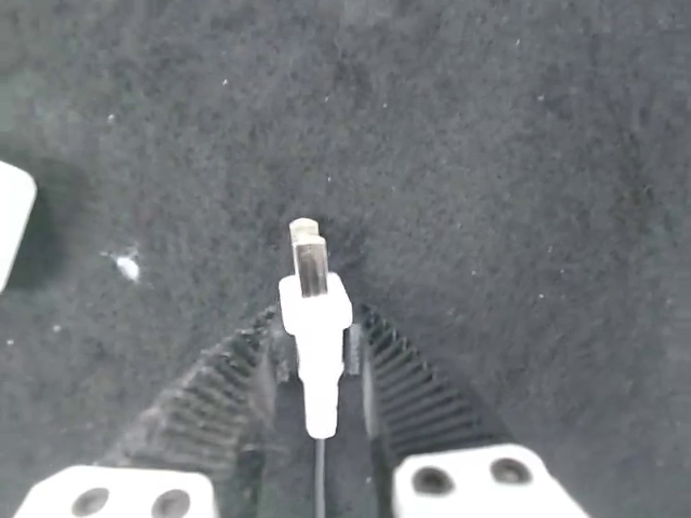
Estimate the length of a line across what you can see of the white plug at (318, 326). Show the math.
Real size ≈ 1.4 cm
Endpoints: (290, 333), (351, 320)
Size in pixels = √((351 - 290)² + (333 - 320)²) = 62 px
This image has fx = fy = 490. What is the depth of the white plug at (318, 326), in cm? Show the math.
Distance from the camera = focal length · real size / size in pixels = 490 · 1.4 / 62 = 11.1 cm
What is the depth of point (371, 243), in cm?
11.9
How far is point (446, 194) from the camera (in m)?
0.119
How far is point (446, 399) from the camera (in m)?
0.092
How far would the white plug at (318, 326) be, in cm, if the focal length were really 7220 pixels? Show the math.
Distance from the camera = focal length · real size / size in pixels = 7220 · 1.4 / 62 = 163.0 cm
